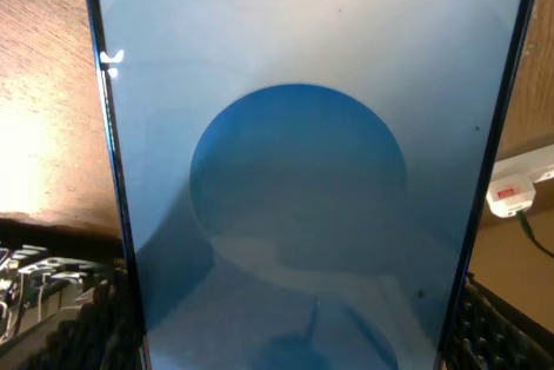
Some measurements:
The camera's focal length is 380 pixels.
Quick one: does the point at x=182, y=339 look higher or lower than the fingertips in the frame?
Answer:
lower
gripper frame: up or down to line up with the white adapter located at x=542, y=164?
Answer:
down
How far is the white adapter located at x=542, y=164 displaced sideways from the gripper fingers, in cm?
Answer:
right: 28.2 centimetres
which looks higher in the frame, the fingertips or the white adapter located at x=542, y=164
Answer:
the white adapter located at x=542, y=164
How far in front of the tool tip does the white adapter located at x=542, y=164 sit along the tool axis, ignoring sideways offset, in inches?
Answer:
12.8 inches
